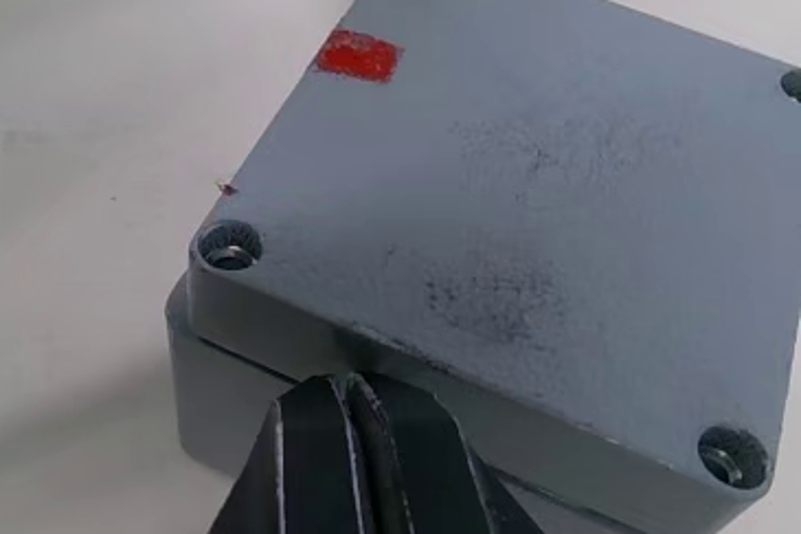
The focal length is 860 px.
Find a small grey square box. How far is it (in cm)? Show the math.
Pixel: (529, 198)
Edges: (274, 119), (795, 335)
Size in the image = sqrt((795 - 274)^2 + (335 - 119)^2) = 564 px
Physical size: about 6.6 cm
Depth = focal length * physical size / size in the image = 860 * 6.6 / 564 = 10.1 cm
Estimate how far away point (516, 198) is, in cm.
10.4
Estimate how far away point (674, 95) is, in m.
0.115
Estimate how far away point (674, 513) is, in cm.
9.2
